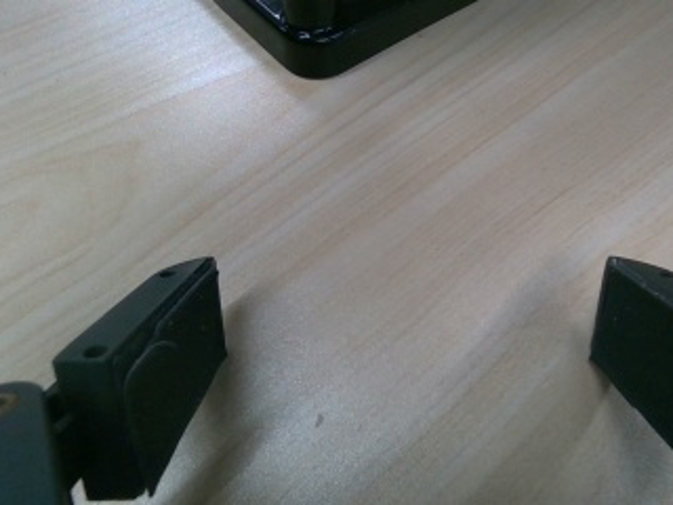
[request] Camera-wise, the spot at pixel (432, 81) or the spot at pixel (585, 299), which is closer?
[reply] That's the spot at pixel (585, 299).
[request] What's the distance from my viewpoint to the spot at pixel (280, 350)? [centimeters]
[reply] Close to 10.3 cm.
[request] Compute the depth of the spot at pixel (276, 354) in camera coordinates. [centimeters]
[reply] Close to 10.3 cm.
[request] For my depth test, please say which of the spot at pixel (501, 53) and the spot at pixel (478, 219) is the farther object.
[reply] The more distant is the spot at pixel (501, 53).
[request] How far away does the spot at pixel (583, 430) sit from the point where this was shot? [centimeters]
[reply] Approximately 9.2 cm.
